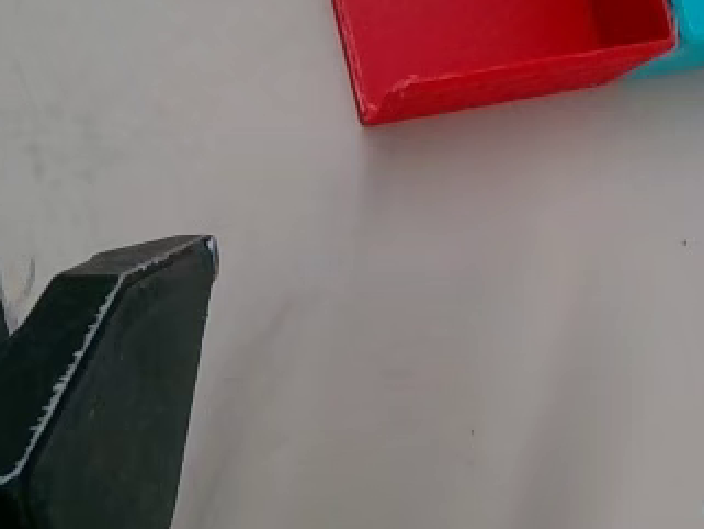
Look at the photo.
Checking: how far is the spot at pixel x=88, y=73 from my camera right now (inches)? Roughly is fine. Say it as you would aloud.
Answer: eight inches
From where this photo was taken, how far away is the spot at pixel x=106, y=268 (inches)? Roughly is fine. Say it as you would aloud.
Answer: three inches
I'm wondering how far the spot at pixel x=595, y=376 is from the spot at pixel x=281, y=389. (Unit: inches) Roughly is fine. Say it as you would aloud.
Answer: three inches
i need the depth for the spot at pixel x=281, y=389
(Unit: inches) Roughly is fine. Say it as you would aloud.
Answer: eight inches
Guess how far the spot at pixel x=224, y=9 is from the lens. (Unit: inches) Roughly is fine. Say it as you would aloud.
Answer: eight inches
Camera distance of the spot at pixel x=602, y=229 (inches)? Roughly is fine. Say it as you would aloud.
Answer: eight inches
Tell me the distance from the viewpoint to the spot at pixel x=610, y=12. (Unit: inches) Roughly is fine. Say it as you would aloud.
Answer: eight inches
What's the distance from my viewpoint to the spot at pixel x=595, y=376 (inches)? Roughly is fine. Say it as you would aloud.
Answer: eight inches
